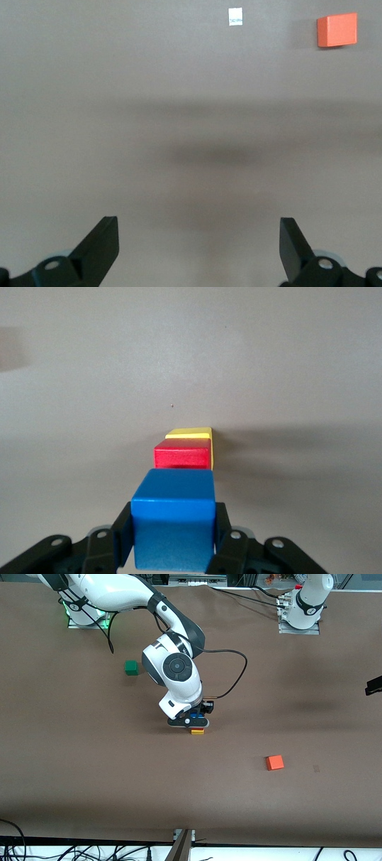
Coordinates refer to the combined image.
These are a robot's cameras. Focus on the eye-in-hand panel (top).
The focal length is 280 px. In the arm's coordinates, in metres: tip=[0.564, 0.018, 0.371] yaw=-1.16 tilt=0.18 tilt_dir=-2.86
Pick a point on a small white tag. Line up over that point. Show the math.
Small white tag: at (235, 16)
Where the gripper would land: (215, 100)
Error right in the image ≈ 0.039 m
Error up in the image ≈ 0.152 m
Image right, in the arm's axes = (cos(yaw), sin(yaw)) = (cos(-1.16), sin(-1.16)) = (0.399, -0.917)
Image up, in the arm's axes = (-sin(yaw), cos(yaw)) = (0.917, 0.399)
Move = error right × image right + error up × image up = 0.039 × (0.399, -0.917) + 0.152 × (0.917, 0.399) = (0.155, 0.025) m
Target = tip + move = (0.564, 0.018) + (0.155, 0.025) = (0.719, 0.043) m
Length of the move = √(0.155² + 0.025²) = 0.157 m
Lined up already (within 0.02 m)? 0.157 ≥ 0.02, so no
